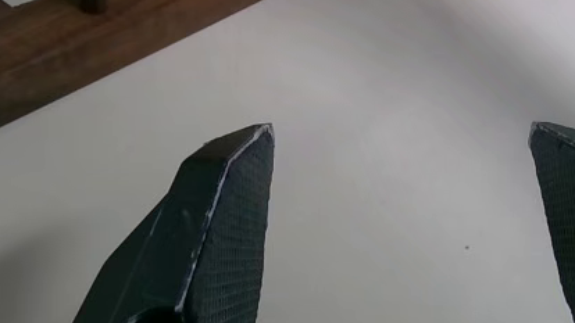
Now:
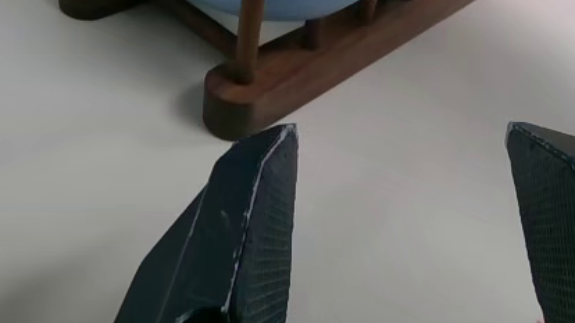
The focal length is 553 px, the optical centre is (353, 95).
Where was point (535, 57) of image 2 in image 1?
[395, 32]
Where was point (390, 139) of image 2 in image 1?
[200, 130]
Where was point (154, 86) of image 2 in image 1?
out of view
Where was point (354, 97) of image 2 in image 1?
[160, 76]
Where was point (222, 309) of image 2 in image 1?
on the gripper
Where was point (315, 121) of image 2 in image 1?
[99, 107]
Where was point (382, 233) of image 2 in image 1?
hidden
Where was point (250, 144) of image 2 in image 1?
on the gripper
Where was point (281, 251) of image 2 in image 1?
on the gripper
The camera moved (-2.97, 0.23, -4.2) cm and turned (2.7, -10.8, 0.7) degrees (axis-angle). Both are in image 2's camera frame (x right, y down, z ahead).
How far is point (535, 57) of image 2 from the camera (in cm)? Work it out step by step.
In image 1: (395, 32)
Lens distortion: small
Corrected for the turn = (395, 32) rotated by (-2.7, 10.8, -0.7) degrees = (502, 56)
Parallax in x = 502 - 535 = -33 px
Pixels from centre = 502 - 353 = 149 px
Depth = (focal length * move right - pixels from centre * move ahead) / parallax = (553 * (-2.97) - 149 * (-4.2)) / (-33) = (-1642.41 - (-625.8)) / (-33) = -1016.61 / (-33) = 30.8 cm
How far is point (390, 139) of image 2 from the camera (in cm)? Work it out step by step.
In image 1: (200, 130)
Lens distortion: small
Corrected for the turn = (200, 130) rotated by (-2.7, 10.8, -0.7) degrees = (308, 156)
Parallax in x = 308 - 390 = -82 px
Pixels from centre = 308 - 353 = -45 px
Depth = (focal length * move right - pixels from centre * move ahead) / parallax = (553 * (-2.97) - (-45) * (-4.2)) / (-82) = (-1642.41 - 189) / (-82) = -1831.41 / (-82) = 22.3 cm
